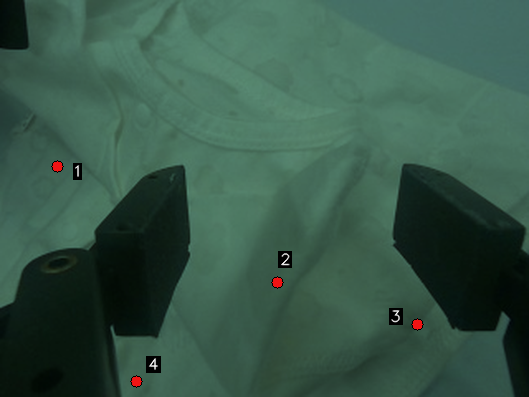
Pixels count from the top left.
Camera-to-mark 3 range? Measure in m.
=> 0.121 meters
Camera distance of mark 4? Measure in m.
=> 0.140 meters
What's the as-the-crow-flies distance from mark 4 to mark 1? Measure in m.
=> 0.133 meters
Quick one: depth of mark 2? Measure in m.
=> 0.117 meters
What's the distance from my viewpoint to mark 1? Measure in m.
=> 0.208 meters
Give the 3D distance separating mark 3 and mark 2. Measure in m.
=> 0.050 meters
